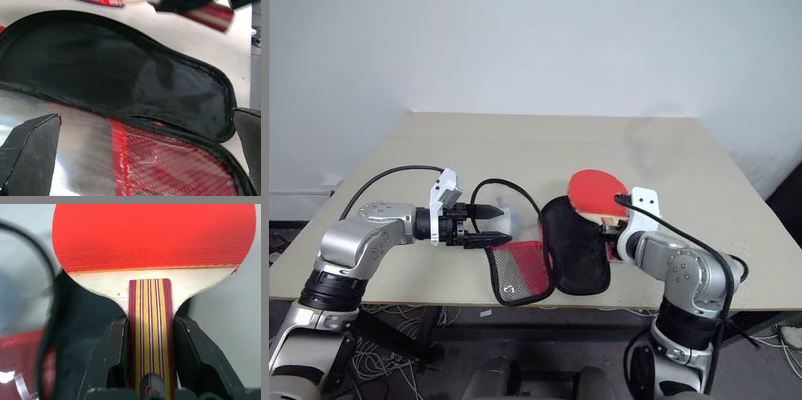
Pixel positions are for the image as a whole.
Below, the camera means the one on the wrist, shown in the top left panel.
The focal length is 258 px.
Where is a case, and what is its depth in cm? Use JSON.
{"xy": [109, 73], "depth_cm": 27.6}
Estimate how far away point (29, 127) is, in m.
0.080
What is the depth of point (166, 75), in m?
0.284
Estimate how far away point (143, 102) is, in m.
0.250
